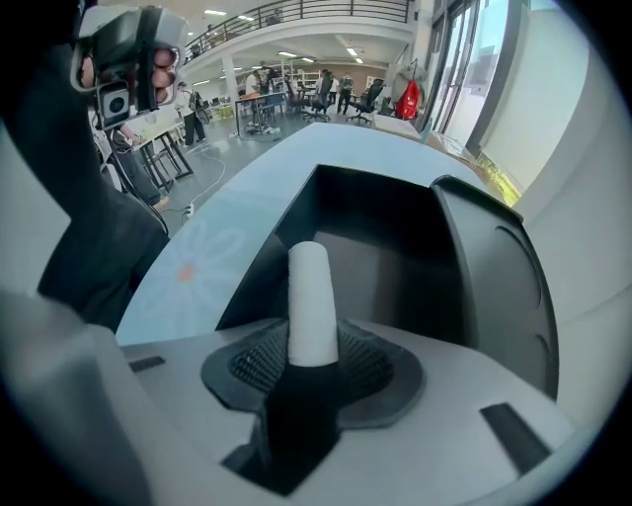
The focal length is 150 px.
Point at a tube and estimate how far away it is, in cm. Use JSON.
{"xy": [312, 295], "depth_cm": 10.6}
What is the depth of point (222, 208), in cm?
19.7
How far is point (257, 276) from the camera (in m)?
0.095
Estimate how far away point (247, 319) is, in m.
0.093
